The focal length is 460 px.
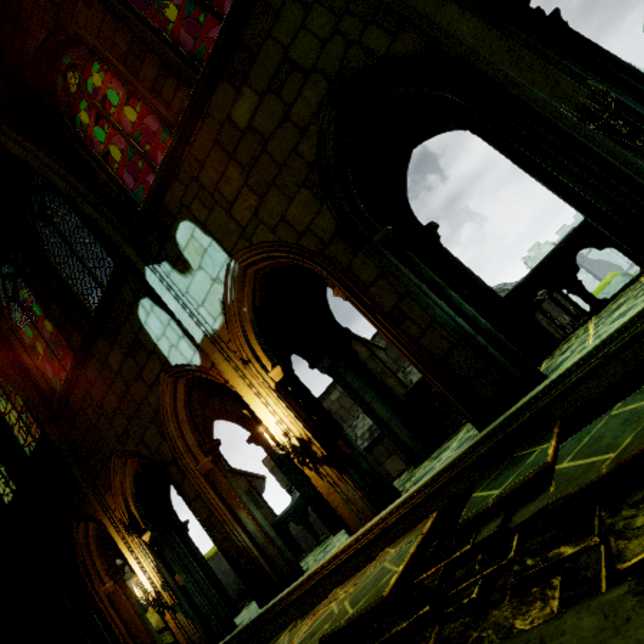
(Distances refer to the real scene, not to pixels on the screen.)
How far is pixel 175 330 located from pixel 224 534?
4.17m

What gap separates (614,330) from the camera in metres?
4.62

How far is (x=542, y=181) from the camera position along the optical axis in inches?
232

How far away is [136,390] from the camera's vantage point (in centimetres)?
968

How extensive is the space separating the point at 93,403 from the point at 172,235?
4.91 meters

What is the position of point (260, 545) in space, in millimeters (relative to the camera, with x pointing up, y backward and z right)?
(-4364, -8757, -1243)

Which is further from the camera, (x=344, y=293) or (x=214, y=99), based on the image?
(x=214, y=99)

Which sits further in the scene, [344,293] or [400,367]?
[400,367]

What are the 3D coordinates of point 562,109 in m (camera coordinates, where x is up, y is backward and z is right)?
(2.20, -5.01, 2.47)

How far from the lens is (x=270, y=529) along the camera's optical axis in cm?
927

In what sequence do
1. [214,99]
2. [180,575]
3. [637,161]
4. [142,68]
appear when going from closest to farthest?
[637,161]
[214,99]
[142,68]
[180,575]

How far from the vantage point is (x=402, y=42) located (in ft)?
19.7

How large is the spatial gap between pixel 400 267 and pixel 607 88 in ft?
9.51

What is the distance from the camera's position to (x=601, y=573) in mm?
2492

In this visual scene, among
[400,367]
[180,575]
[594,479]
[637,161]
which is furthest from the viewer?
[400,367]

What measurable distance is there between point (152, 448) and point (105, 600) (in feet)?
18.4

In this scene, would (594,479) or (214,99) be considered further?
(214,99)

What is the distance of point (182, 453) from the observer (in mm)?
9331

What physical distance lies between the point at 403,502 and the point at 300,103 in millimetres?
5781

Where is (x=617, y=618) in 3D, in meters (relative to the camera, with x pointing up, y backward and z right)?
(-0.92, -1.46, 0.91)

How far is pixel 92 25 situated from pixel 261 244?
5.76m

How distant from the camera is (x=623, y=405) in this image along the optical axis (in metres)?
3.71

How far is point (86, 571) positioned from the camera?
12027 mm
